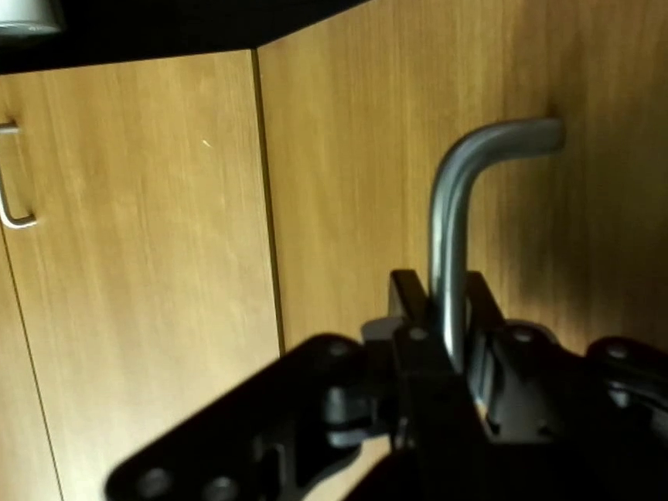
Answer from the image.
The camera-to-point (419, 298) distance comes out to 14.8 cm.
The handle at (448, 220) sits 14.8 cm from the camera.
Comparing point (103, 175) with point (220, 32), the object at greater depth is point (220, 32).
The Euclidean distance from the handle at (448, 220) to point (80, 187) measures 49.0 cm.
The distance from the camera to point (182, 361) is 55.6 cm.
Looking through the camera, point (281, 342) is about 50.6 cm away.
